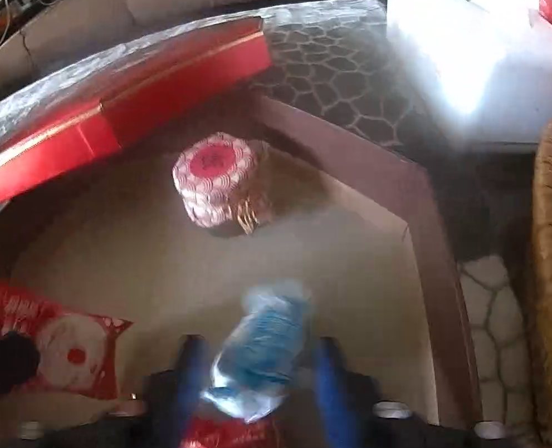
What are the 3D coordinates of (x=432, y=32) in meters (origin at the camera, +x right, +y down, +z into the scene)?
(0.112, -0.139, 0.200)

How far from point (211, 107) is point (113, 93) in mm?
60

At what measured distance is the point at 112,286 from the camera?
17.8cm

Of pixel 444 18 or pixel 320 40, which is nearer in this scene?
pixel 444 18

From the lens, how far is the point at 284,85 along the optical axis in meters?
0.29

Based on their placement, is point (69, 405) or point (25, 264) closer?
point (69, 405)

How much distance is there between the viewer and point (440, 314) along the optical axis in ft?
0.39

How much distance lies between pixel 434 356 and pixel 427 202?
0.06 m

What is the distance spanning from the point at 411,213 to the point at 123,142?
0.14 m

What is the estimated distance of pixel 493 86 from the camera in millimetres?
162

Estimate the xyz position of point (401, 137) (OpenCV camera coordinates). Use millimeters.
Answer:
(90, -63, 230)

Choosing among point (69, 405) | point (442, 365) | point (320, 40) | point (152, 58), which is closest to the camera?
point (442, 365)

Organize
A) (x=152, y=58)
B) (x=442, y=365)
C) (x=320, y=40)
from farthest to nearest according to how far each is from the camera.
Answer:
1. (x=320, y=40)
2. (x=152, y=58)
3. (x=442, y=365)

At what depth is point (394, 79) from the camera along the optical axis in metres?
0.27

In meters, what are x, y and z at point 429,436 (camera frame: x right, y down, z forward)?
(0.036, 0.048, 0.062)

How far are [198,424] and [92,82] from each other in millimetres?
225

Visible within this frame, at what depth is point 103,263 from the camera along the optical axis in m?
0.19

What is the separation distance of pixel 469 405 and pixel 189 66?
19.1 centimetres

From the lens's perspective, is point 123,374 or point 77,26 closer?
point 123,374

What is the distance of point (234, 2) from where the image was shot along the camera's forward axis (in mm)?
760

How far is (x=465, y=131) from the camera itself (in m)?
0.19

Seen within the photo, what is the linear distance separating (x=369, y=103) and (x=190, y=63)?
5.97 inches

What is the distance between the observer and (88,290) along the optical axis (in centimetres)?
17.6
